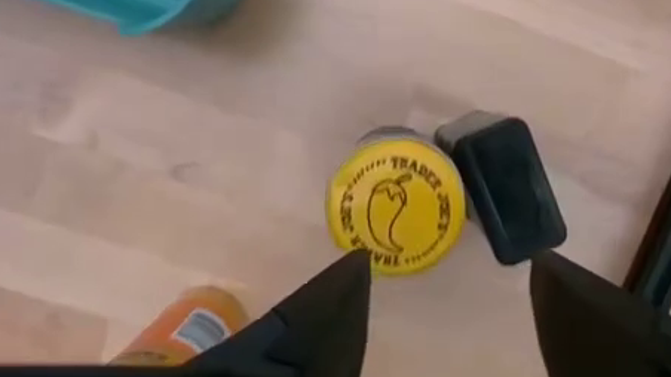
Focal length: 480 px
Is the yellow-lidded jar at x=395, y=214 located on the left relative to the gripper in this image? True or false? True
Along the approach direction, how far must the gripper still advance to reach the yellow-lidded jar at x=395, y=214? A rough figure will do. 5 cm
